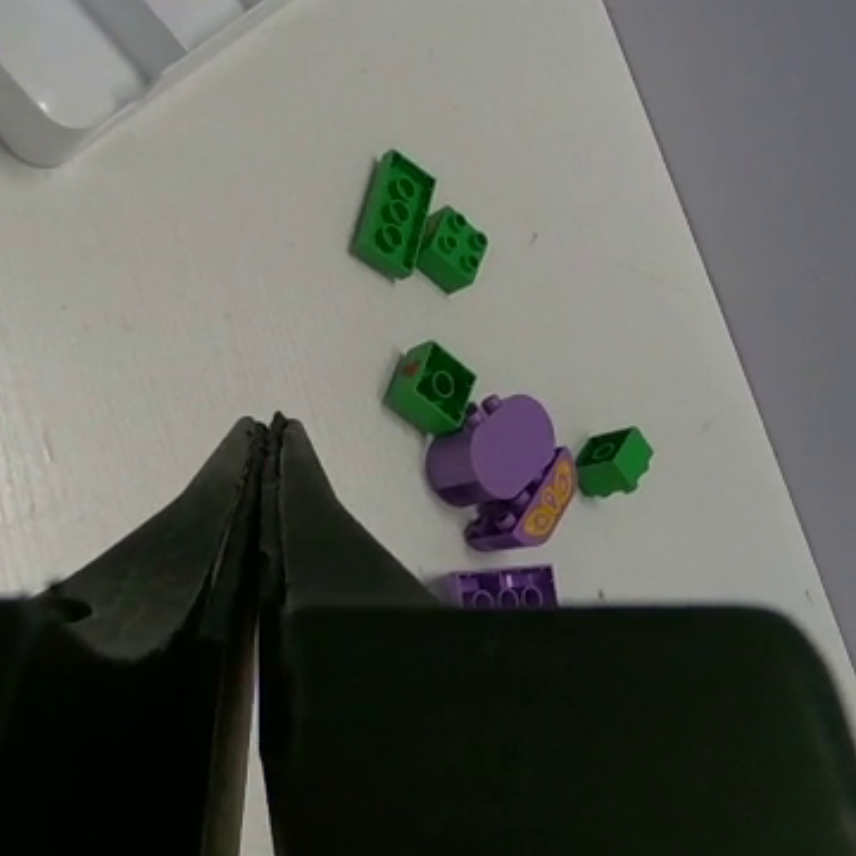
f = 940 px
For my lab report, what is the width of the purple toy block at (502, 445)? Around 0.043 m.
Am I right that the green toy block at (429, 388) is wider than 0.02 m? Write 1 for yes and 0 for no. 1
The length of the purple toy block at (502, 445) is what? Around 0.069 m.
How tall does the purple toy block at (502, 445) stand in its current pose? Around 0.032 m.
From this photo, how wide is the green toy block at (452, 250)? Around 0.037 m.
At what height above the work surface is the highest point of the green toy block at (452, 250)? Around 0.022 m.
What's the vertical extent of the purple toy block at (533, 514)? Around 0.032 m.
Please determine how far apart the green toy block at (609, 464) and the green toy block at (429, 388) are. Around 0.120 m.
